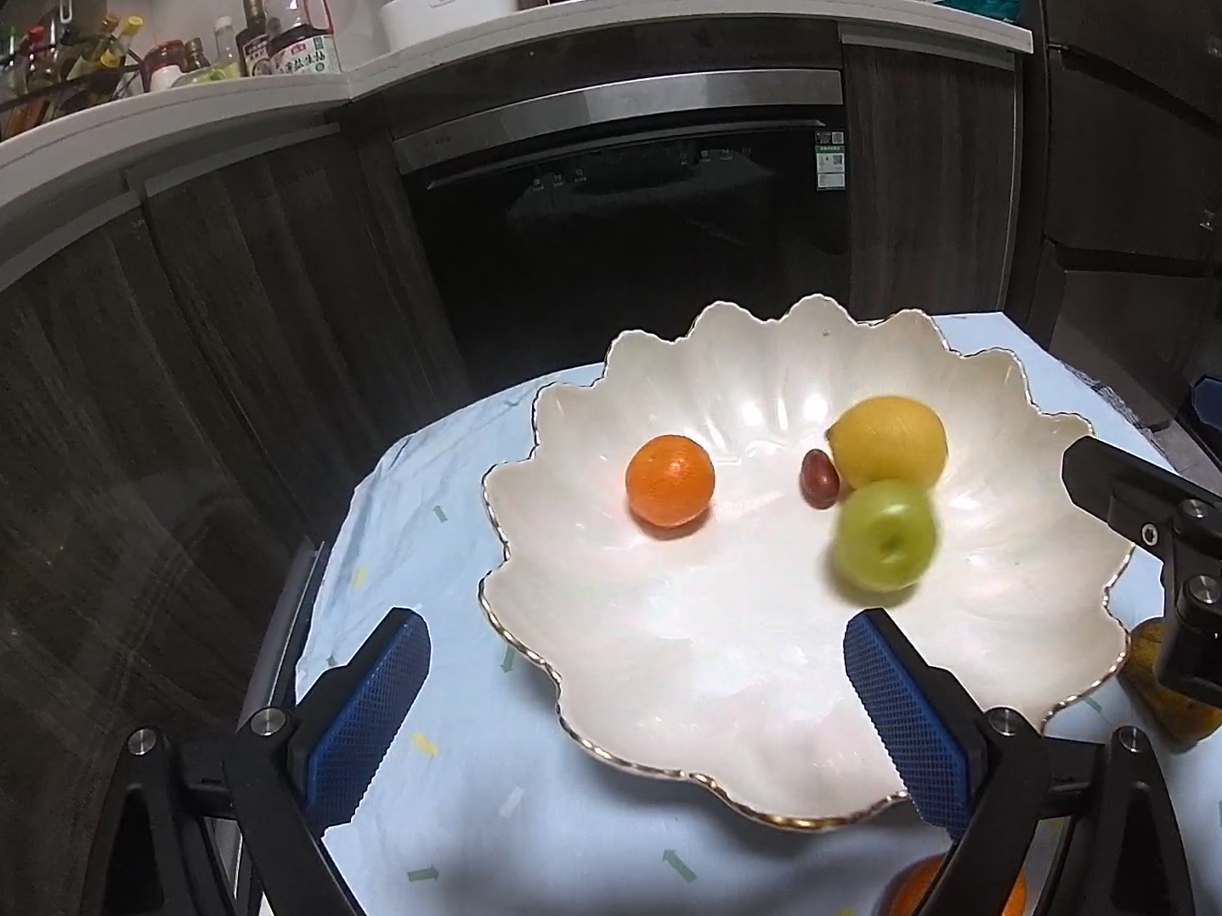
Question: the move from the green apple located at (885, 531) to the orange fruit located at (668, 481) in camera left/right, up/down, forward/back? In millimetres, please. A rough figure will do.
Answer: left by 85, up by 19, forward by 54

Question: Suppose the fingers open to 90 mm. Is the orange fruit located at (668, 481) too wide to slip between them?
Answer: No

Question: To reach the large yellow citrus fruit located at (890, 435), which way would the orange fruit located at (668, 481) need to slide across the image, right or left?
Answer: right

